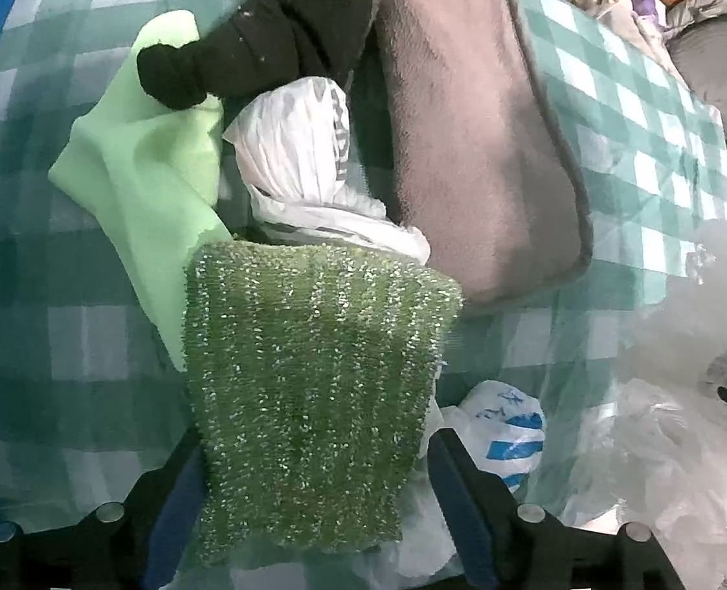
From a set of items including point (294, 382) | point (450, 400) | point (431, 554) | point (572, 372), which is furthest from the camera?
point (572, 372)

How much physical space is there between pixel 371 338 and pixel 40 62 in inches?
7.35

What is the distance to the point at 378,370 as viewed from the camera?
4.12 inches

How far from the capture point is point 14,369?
0.110 metres

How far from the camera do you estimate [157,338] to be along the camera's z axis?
0.132 m

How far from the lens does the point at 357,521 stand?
0.366ft

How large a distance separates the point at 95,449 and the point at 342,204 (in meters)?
0.131

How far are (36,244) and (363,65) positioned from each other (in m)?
0.157

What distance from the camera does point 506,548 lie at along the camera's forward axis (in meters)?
0.064

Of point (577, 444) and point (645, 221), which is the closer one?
point (577, 444)

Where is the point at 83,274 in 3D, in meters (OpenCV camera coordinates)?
(-0.104, -0.010, 0.122)

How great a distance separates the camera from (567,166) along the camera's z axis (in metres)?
0.163

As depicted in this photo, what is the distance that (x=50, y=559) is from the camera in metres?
0.046

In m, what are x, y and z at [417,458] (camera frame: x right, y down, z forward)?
(0.018, 0.050, 0.114)

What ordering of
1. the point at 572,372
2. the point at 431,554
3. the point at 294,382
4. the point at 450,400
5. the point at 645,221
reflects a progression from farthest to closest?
the point at 645,221, the point at 572,372, the point at 450,400, the point at 431,554, the point at 294,382

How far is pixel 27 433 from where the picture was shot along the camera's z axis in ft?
0.362

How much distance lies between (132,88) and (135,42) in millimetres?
34

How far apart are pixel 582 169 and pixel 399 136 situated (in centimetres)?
13.7

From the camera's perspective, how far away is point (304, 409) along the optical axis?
0.102 metres

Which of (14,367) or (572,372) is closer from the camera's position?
(14,367)

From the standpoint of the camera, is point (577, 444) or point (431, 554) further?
point (577, 444)

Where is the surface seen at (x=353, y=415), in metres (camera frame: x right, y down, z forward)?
(-0.002, 0.033, 0.105)

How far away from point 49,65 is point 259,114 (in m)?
0.114
